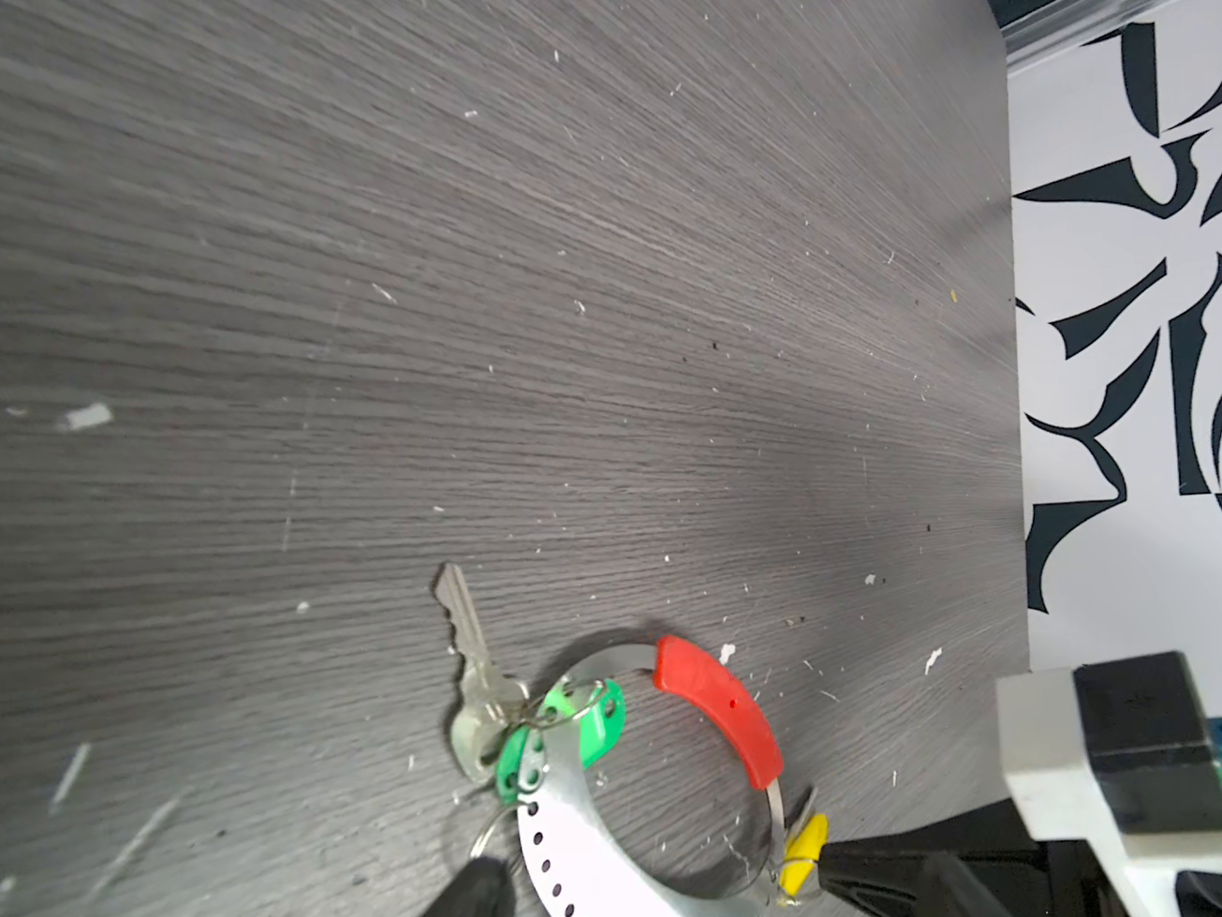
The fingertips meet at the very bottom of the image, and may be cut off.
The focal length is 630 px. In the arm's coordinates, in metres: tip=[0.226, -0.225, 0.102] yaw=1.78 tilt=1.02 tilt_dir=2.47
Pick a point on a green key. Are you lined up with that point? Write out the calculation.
Green key: pixel (604, 719)
Where the gripper would land, going straight down: (700, 900)
Offset right in the image ≈ 0.061 m (measured parallel to the ground, though from here the point appears left of the landing spot)
Offset up in the image ≈ 0.008 m
Image right, in the arm's axes = (cos(yaw), sin(yaw)) = (cos(1.78), sin(1.78)) = (-0.208, 0.978)
Image up, in the arm's axes = (-sin(yaw), cos(yaw)) = (-0.978, -0.208)
Move = offset right * image right + offset up * image up = 0.061 * (-0.208, 0.978) + 0.008 * (-0.978, -0.208) = (-0.021, 0.058) m
Target = tip + move = (0.226, -0.225) + (-0.021, 0.058) = (0.205, -0.167) m
Length of the move = sqrt((-0.021)^2 + 0.058^2) = 0.062 m
Lined up (within 0.02 m)? 0.062 >= 0.02, so no
